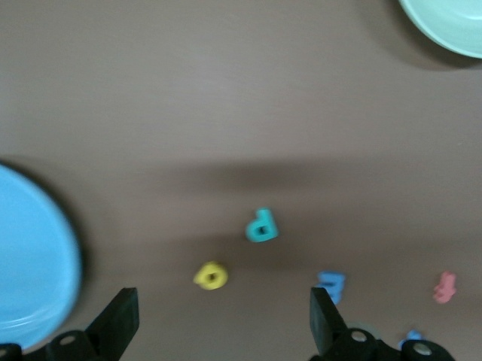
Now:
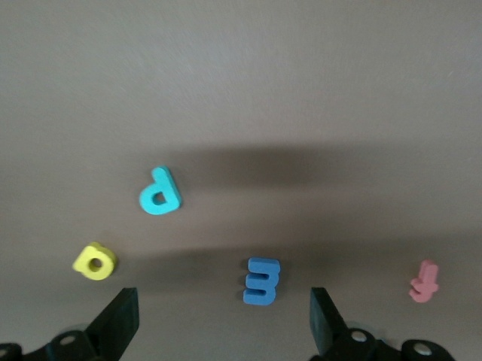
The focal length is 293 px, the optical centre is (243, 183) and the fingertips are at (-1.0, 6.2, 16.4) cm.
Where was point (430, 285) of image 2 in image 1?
[450, 289]
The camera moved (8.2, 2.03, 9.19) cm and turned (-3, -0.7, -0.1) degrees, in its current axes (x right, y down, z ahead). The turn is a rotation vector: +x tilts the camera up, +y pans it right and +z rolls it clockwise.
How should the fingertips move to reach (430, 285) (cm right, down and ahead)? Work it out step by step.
In image 1: (450, 289)
Lens distortion: small
Corrected for the turn = (450, 289) rotated by (3, 0.7, 0.1) degrees = (452, 273)
Disparity in x = 452 − 430 = 22 px
Pixels from centre = 452 − 243 = 209 px
Depth = (focal length × move right − pixels from centre × move ahead) ÷ disparity = (293 × 8.2 − 209 × 9.19) ÷ 22 = (2402.6 − 1920.71) ÷ 22 = 481.89 ÷ 22 = 21.9 cm
Right of the camera ≈ 14.2 cm
Down from the camera ≈ 7.7 cm
From the fingertips = (right, down, depth) − fingertips = (14.2, 7.7, 21.9) − (-1.0, 6.2, 16.4) = (15.2, 1.5, 5.5) cm
Between the fingers? no
